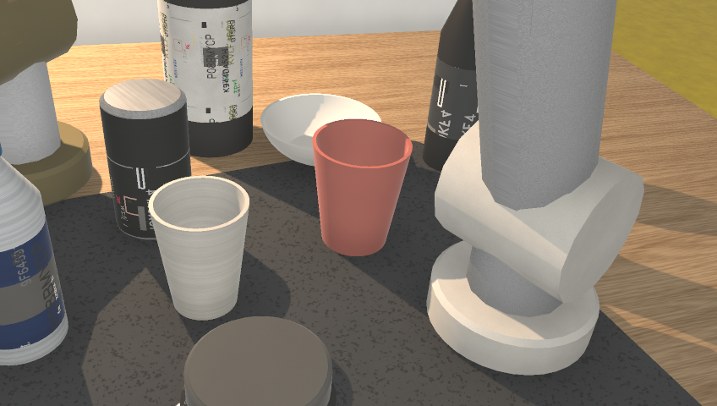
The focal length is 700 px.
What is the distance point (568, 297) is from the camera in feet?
1.521

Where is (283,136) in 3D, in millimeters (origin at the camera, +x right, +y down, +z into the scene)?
(-79, -70, 739)

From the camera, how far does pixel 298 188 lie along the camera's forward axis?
67.7cm

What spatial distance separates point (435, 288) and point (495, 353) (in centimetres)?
6.5

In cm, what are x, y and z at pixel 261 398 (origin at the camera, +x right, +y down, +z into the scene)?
(-3.8, 7.8, 27.7)

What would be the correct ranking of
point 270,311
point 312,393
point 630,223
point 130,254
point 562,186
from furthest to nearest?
1. point 130,254
2. point 270,311
3. point 630,223
4. point 562,186
5. point 312,393

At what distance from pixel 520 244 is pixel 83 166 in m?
0.408

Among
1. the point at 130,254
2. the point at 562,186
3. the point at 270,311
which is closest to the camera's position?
the point at 562,186

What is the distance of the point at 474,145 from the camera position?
1.546ft

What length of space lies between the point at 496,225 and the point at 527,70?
0.414ft

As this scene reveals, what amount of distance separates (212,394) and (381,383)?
8.79 inches

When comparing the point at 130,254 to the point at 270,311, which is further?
the point at 130,254

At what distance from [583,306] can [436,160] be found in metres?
0.254

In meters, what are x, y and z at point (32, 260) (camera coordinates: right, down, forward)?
(-0.206, 0.037, 0.440)

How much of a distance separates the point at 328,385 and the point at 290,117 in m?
0.501

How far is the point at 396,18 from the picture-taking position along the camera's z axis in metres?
1.041

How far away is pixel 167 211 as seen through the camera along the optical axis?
508mm

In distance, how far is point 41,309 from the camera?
1.513 feet

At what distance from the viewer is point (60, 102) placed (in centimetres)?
78.5

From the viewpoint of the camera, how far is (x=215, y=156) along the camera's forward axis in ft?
2.338

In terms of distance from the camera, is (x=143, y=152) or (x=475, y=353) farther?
(x=143, y=152)

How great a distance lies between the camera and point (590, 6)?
0.336 m

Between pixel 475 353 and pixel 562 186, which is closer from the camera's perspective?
pixel 562 186
